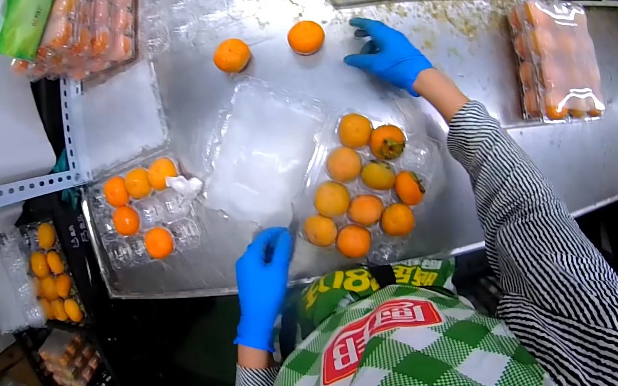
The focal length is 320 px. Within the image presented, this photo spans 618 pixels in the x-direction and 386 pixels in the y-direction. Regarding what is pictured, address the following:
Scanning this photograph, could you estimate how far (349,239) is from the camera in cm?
47.2

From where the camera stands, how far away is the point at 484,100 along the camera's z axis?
1.546 feet

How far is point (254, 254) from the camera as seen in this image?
1.297 feet

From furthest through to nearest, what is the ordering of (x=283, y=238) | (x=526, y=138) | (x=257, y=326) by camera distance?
(x=526, y=138)
(x=283, y=238)
(x=257, y=326)

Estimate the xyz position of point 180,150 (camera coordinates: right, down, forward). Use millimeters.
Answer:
(-223, -72, 511)

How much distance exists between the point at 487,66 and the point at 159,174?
1.932 feet

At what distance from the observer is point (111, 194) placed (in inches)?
18.99

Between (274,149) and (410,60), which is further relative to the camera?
(274,149)

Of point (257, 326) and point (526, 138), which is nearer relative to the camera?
point (257, 326)

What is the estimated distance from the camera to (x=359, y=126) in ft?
1.465

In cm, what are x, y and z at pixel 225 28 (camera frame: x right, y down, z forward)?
(-14.4, -27.5, 46.7)

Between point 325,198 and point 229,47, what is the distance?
273 mm

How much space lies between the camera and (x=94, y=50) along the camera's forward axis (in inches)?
15.78

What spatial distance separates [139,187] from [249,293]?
0.898ft

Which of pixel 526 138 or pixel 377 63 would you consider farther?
pixel 526 138

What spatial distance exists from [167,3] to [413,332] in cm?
60.8

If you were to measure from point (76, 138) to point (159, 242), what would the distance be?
0.956 ft

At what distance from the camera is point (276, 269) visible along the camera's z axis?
0.380m

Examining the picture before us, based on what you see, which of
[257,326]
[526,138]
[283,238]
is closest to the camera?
[257,326]

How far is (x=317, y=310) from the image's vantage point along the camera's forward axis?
1.390ft

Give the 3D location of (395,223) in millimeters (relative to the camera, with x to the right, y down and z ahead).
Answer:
(132, 47, 470)

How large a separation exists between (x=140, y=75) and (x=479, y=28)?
2.016 feet

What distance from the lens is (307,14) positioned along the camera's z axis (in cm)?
45.8
